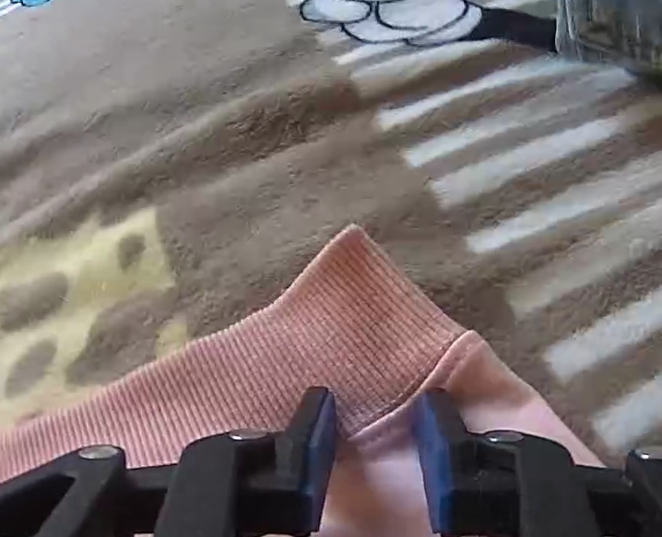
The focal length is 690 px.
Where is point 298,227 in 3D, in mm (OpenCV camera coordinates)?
(-10, -13, 208)

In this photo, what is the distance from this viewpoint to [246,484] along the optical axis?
0.317ft

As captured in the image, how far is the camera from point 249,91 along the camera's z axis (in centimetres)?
26.0

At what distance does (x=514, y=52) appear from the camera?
242 mm

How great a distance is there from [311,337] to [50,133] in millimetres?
178

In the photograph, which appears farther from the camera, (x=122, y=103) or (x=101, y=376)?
(x=122, y=103)

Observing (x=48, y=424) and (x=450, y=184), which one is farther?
(x=450, y=184)

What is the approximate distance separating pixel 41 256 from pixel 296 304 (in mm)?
107

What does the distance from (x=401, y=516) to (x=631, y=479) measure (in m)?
0.057

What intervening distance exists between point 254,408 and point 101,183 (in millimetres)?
128

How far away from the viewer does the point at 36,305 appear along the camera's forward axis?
214mm

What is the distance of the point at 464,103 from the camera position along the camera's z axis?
229 millimetres

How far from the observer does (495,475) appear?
10.0 centimetres

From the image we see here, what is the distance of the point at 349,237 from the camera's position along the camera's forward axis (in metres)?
0.189

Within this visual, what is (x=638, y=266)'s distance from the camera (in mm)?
169

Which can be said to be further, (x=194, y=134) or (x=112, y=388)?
(x=194, y=134)

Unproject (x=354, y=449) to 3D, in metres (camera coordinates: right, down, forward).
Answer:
(0.005, 0.039, 0.145)
